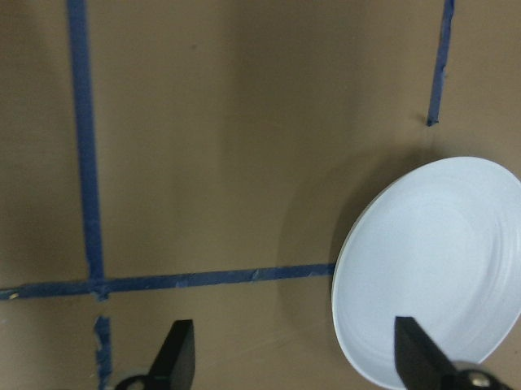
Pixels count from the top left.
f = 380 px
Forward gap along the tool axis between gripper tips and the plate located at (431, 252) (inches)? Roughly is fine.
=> 6 inches
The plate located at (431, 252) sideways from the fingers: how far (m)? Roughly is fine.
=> Right: 0.13 meters
